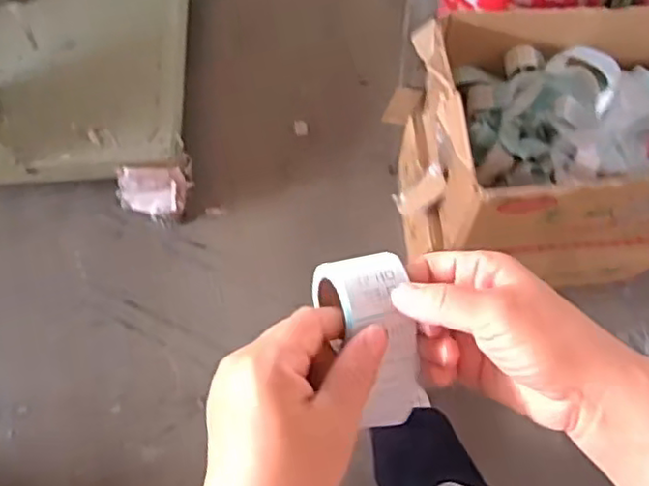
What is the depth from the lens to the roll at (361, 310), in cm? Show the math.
Opposite edges: (354, 257), (385, 428)
Physical size parallel to the image plane ≈ 10.1 cm
Size in pixels = √((385 - 354)² + (428 - 257)²) = 174 px
Focal length ≈ 640 px
Distance from the camera = focal length × physical size / size in pixels = 640 × 10.1 / 174 = 37.1 cm
